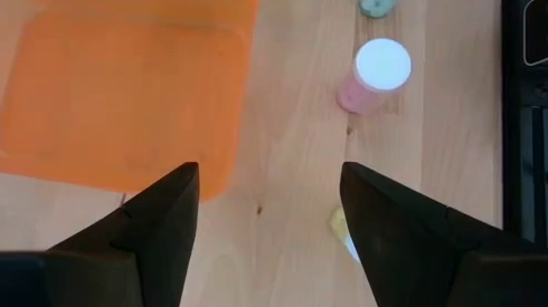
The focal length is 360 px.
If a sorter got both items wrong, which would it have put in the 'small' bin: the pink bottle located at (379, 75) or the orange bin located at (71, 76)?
the orange bin
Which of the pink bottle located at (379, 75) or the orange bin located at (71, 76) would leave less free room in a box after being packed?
the orange bin
